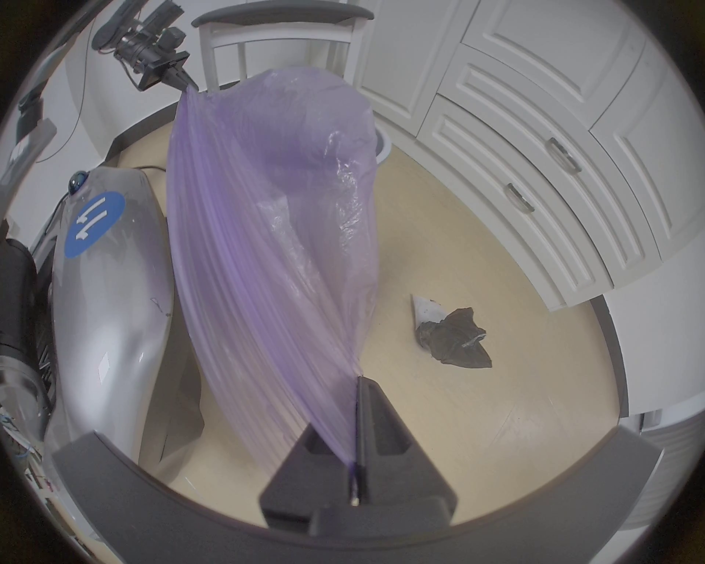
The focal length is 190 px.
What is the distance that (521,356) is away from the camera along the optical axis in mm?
418

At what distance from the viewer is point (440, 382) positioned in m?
0.356

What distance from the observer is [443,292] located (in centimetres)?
43.9

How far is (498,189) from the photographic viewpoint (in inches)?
18.14

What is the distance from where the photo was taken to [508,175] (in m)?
0.411

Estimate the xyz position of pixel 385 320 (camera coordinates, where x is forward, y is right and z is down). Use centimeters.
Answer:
(38.6, 6.9, 7.6)

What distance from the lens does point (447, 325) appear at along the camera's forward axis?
270mm

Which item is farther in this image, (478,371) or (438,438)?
(478,371)

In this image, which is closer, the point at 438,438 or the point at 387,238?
the point at 438,438

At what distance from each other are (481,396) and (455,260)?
0.357 m

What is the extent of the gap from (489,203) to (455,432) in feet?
2.178

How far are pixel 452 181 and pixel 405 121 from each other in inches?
11.07

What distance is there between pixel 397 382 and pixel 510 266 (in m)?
0.555

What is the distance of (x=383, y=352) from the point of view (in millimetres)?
360

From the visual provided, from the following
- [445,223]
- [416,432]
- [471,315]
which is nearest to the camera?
[471,315]

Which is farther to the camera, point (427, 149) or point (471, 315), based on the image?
point (427, 149)

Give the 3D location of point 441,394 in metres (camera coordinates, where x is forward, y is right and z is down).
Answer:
(0.347, 0.189, 0.237)

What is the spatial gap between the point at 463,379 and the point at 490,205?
540 millimetres

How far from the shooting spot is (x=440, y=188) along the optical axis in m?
0.604

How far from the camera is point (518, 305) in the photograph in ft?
1.578

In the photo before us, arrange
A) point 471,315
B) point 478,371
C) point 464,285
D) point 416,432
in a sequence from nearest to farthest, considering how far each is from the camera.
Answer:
point 471,315 < point 416,432 < point 478,371 < point 464,285

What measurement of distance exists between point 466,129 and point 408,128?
8.80 inches

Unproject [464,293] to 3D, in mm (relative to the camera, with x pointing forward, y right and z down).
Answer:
(452, 291, 28)
